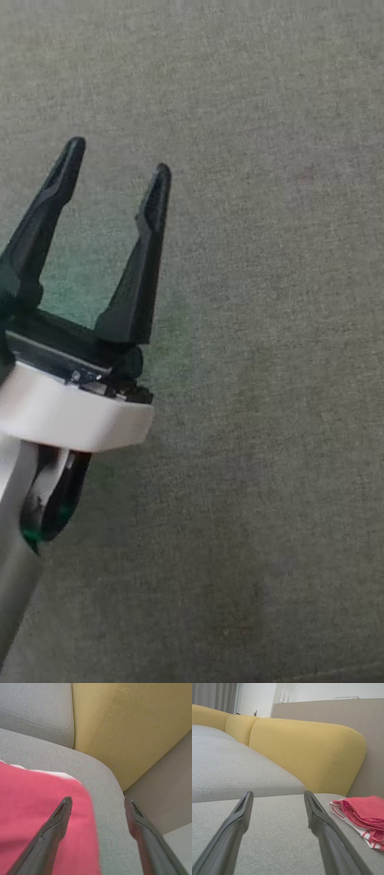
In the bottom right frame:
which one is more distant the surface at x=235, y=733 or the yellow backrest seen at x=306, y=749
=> The surface at x=235, y=733.
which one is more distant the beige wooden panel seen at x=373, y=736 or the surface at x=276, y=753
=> The surface at x=276, y=753.
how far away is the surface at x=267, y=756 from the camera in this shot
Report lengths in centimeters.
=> About 112.5 centimeters.
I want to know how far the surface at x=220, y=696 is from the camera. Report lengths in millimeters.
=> About 2849 millimeters.
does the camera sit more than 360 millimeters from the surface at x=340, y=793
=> Yes.
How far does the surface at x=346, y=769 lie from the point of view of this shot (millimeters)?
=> About 728 millimeters.
